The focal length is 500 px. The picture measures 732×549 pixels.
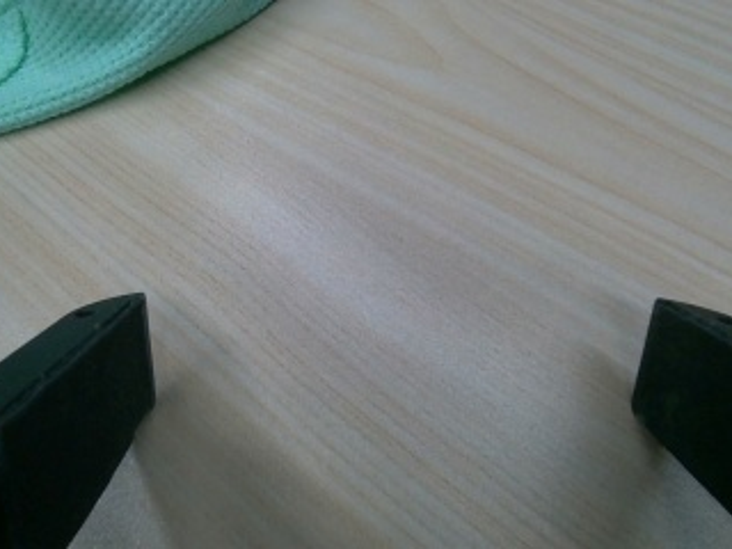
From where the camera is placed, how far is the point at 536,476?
92 mm

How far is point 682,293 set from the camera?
11.1 centimetres

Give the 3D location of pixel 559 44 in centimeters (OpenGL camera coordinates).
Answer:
(5.6, 6.7, -14.6)

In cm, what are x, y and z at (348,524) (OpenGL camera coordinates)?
(-0.3, -4.4, -8.8)

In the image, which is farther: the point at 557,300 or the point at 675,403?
the point at 557,300

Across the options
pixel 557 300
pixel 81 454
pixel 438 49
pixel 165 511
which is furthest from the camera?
pixel 438 49

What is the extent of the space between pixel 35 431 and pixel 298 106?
0.338ft

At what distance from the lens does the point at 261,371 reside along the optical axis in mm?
99

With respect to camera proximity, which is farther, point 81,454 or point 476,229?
point 476,229

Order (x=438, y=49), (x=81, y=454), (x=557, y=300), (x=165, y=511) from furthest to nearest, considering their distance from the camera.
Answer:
(x=438, y=49)
(x=557, y=300)
(x=165, y=511)
(x=81, y=454)

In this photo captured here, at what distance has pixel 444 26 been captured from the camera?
0.486ft

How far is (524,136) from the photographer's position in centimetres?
13.0

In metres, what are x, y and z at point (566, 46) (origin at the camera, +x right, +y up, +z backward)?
(0.058, 0.066, -0.146)

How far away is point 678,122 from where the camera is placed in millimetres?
134

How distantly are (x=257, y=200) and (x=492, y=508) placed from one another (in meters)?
0.082

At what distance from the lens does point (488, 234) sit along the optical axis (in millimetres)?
116

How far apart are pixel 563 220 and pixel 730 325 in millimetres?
50

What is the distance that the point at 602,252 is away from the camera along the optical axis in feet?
0.377

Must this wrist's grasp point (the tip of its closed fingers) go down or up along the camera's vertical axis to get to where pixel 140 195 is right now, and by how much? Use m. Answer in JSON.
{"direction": "up", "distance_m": 0.025}

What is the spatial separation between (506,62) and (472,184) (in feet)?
0.147

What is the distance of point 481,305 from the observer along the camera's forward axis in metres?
0.108

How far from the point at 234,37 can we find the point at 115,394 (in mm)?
115

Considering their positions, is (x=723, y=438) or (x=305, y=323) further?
(x=305, y=323)

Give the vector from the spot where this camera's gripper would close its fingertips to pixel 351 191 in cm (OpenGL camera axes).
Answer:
(-0.7, 2.7, -0.7)

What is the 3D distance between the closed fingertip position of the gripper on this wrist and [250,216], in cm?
3.7

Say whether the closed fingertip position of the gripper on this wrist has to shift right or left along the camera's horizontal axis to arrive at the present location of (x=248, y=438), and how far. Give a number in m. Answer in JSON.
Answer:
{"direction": "left", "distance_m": 0.026}
